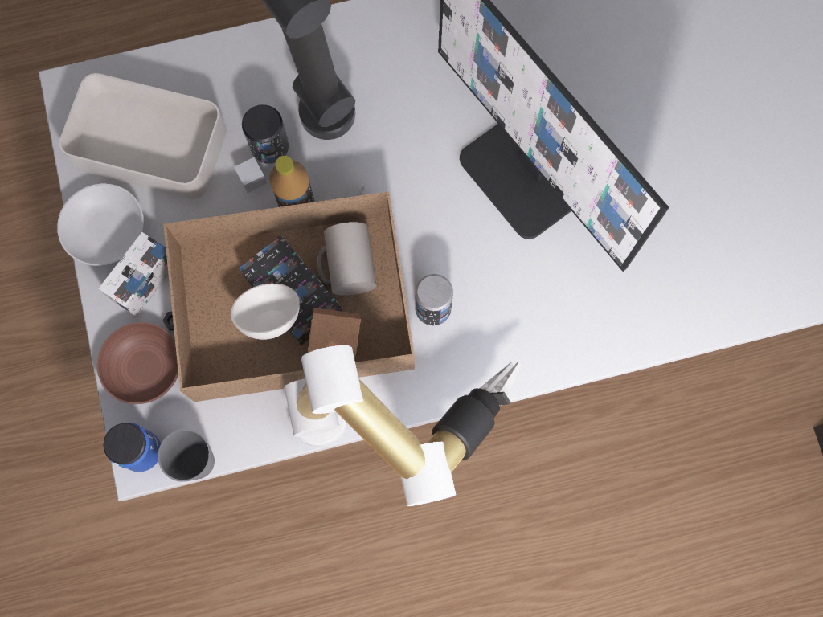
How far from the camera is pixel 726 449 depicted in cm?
258.9

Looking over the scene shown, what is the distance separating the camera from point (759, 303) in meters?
1.954

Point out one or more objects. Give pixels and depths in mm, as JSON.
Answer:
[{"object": "can", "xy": [433, 299], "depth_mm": 1832}, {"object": "bowl", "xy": [265, 311], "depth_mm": 1887}]

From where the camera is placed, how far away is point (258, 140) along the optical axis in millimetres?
1917

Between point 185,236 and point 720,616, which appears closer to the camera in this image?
point 185,236

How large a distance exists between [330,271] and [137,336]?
370 mm

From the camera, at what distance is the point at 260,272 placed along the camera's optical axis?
190.5cm

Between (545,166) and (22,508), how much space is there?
1.539m

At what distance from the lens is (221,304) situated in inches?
76.92

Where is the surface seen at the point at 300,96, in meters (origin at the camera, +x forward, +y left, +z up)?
(1.947, 0.202, 0.387)

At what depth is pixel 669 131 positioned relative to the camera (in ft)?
6.679

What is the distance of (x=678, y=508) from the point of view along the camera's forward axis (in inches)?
100.59

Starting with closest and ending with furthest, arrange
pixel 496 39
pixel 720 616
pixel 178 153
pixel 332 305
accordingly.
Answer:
pixel 496 39, pixel 332 305, pixel 178 153, pixel 720 616

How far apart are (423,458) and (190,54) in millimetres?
968

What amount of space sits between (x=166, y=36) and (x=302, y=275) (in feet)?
4.114

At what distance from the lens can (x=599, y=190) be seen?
173.1 centimetres

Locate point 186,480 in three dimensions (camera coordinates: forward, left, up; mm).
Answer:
(1771, 373, -285)

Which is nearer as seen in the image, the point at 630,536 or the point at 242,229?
the point at 242,229
